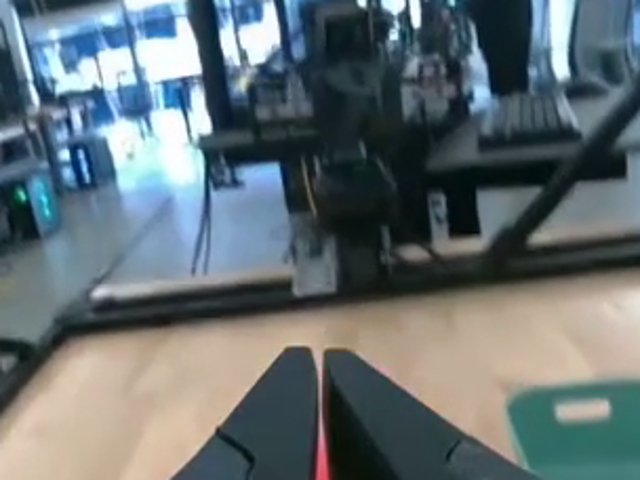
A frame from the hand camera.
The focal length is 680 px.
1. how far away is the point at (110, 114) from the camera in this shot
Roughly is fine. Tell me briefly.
The point at (110, 114) lies at roughly 508 centimetres from the camera.
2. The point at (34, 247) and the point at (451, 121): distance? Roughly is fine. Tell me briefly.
The distance from the point at (34, 247) to the point at (451, 121) is 404 centimetres.
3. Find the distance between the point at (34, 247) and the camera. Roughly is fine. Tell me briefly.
The distance between the lens and the point at (34, 247) is 466 centimetres.
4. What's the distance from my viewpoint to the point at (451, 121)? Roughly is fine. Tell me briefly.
The point at (451, 121) appears at a camera distance of 132 centimetres.
